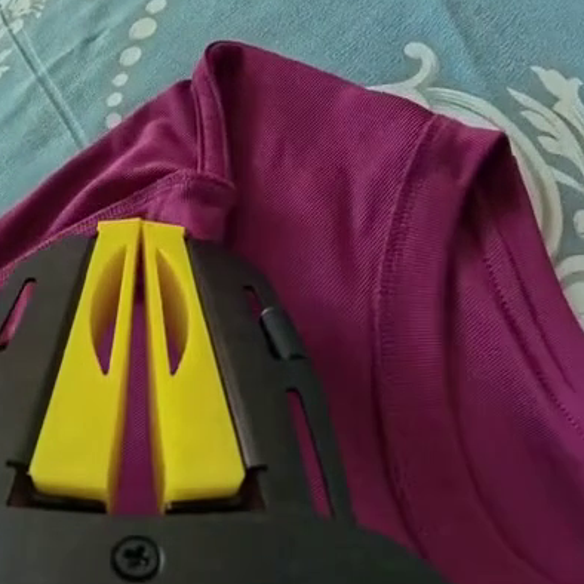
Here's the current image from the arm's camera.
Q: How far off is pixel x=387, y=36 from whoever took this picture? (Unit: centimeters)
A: I'd say 20.4 cm.
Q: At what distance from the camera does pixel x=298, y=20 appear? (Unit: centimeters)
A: Its depth is about 21.1 cm.
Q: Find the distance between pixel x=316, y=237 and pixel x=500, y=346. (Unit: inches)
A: My estimate is 3.5 in.
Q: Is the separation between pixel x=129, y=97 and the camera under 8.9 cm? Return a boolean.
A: false
